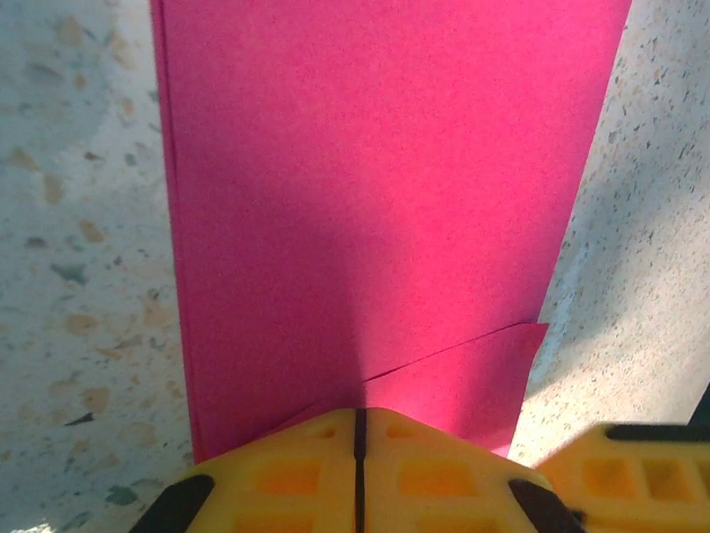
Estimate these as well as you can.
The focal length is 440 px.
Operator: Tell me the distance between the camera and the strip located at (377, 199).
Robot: 2.9 in
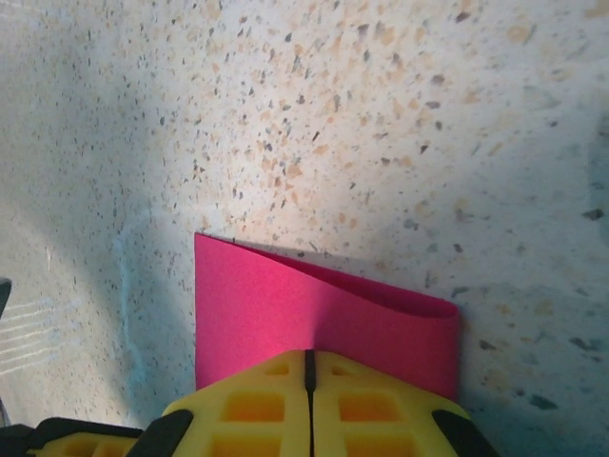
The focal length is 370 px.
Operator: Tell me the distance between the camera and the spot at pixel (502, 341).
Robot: 2.6 in
